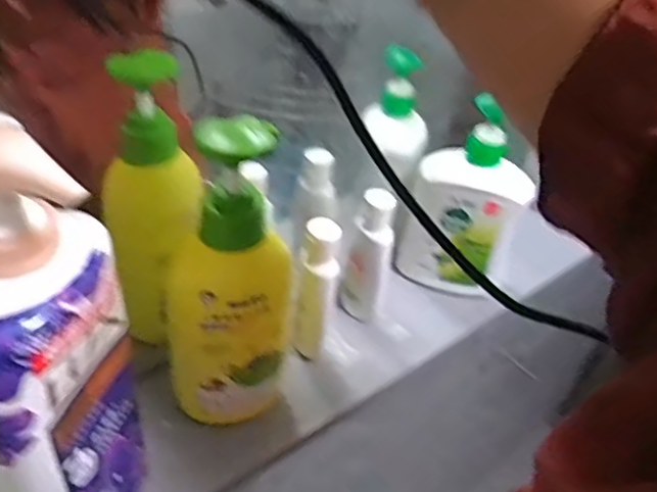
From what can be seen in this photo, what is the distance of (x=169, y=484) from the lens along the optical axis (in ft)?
1.314

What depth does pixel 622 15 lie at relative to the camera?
163 millimetres

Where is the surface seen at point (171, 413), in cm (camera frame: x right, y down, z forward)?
(-11.4, 12.2, 42.7)

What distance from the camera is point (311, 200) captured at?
1.737 ft

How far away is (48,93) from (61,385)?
379 mm

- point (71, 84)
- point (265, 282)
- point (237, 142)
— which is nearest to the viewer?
point (237, 142)

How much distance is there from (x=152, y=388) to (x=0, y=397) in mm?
195

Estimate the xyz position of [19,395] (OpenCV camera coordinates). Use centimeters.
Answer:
(-12.8, 6.2, 24.1)

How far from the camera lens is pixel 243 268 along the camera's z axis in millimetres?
349

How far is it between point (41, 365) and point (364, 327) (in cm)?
32.0

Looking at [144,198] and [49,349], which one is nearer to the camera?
[49,349]

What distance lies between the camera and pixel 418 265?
0.567m

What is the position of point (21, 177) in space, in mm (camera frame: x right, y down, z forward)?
(-109, -25, 206)

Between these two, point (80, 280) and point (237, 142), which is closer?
point (80, 280)

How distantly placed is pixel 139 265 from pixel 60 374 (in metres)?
0.158

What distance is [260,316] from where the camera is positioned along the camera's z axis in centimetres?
36.9

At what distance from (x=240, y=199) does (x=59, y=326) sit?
0.127 metres

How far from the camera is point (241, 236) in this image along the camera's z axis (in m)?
0.342

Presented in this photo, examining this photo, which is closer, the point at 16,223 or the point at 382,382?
the point at 16,223

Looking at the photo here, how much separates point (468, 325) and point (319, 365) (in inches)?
6.58

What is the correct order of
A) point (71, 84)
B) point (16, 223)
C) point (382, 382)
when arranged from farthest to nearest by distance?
point (71, 84), point (382, 382), point (16, 223)

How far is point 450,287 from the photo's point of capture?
565 millimetres

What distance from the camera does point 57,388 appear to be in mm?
258
